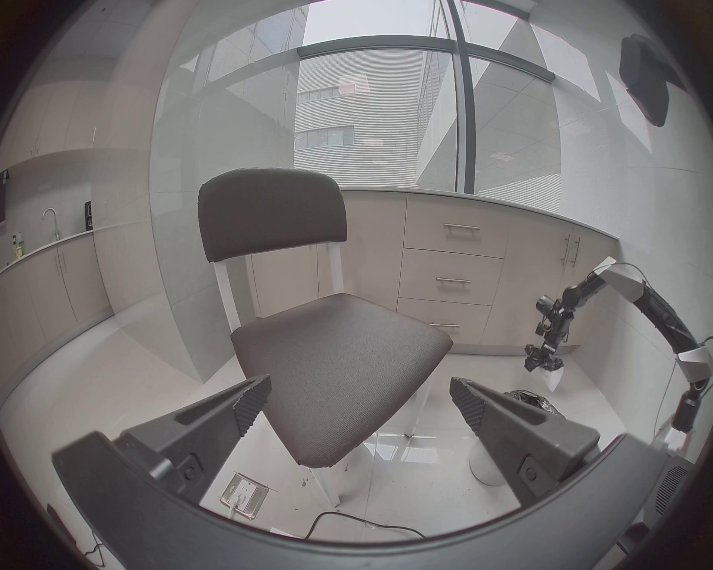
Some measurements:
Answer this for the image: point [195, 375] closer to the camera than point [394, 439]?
No.
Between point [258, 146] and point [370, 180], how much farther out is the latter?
337 mm.
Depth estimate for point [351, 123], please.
1035 mm.
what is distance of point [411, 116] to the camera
946 mm.
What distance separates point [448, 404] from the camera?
682 mm.
